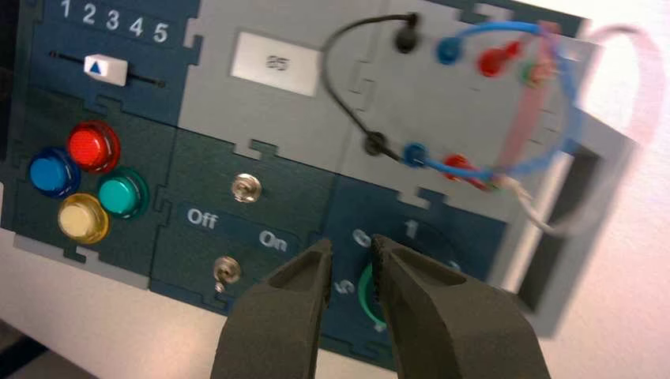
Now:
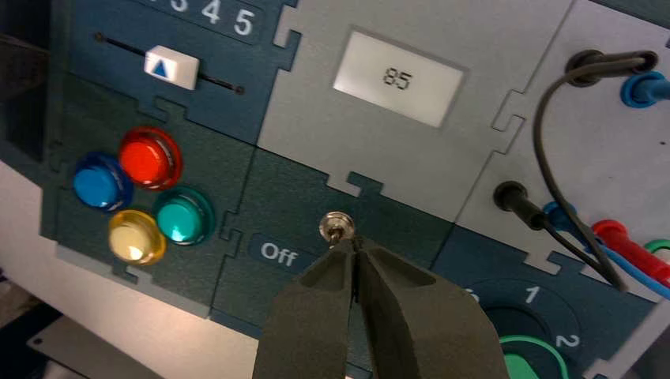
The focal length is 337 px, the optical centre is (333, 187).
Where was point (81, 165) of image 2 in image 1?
[36, 157]
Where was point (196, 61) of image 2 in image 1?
[125, 63]
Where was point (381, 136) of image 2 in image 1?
[270, 107]
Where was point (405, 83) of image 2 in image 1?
[283, 65]
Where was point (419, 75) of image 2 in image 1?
[292, 58]
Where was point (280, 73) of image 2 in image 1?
[190, 67]
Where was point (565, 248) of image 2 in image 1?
[427, 183]
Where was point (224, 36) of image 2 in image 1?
[147, 44]
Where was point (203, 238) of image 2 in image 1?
[138, 210]
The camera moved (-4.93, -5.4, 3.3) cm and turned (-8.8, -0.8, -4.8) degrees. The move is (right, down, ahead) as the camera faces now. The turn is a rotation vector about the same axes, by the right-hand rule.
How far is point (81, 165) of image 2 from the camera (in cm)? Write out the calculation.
Same point in image 1: (36, 157)
Lens distortion: small
Corrected for the turn = (36, 157) rotated by (8.8, 0.8, 4.8) degrees = (41, 79)
Parallax in y = 79 - 165 = -86 px
Pixels from centre = 79 - 187 = -108 px
Depth = (focal length * move down - pixels from centre * move ahead) / parallax = (337 * (-5.4) - (-108) * 3.3) / (-86) = (-1819.8 - (-356.4)) / (-86) = -1463.4 / (-86) = 17.0 cm
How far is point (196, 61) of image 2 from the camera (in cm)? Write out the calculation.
Same point in image 1: (125, 63)
Lens distortion: small
Corrected for the turn = (125, 63) rotated by (8.8, 0.8, 4.8) degrees = (130, -17)
Parallax in y = -17 - 61 = -78 px
Pixels from centre = -17 - 187 = -204 px
Depth = (focal length * move down - pixels from centre * move ahead) / parallax = (337 * (-5.4) - (-204) * 3.3) / (-78) = (-1819.8 - (-673.2)) / (-78) = -1146.6 / (-78) = 14.7 cm
